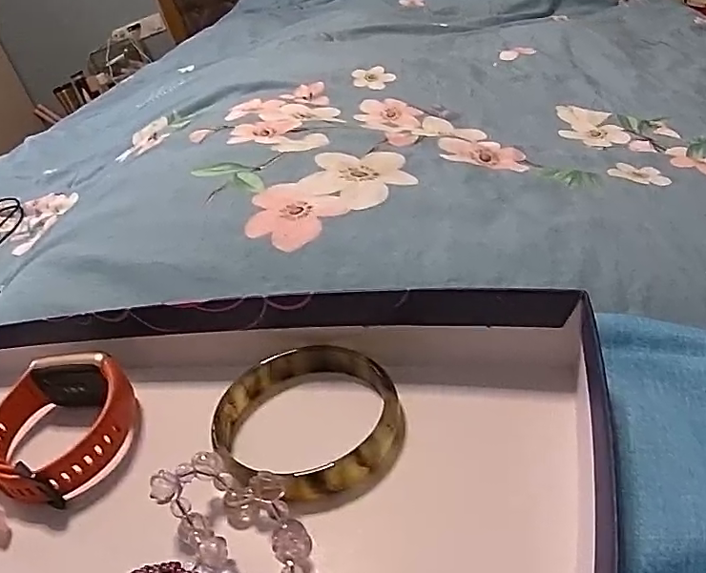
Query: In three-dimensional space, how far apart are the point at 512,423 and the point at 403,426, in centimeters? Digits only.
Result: 3.5
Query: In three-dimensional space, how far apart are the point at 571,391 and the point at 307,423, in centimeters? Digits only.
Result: 8.8
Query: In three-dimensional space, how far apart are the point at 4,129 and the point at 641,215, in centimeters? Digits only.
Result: 278.3
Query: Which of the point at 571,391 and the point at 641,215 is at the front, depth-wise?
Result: point at 571,391
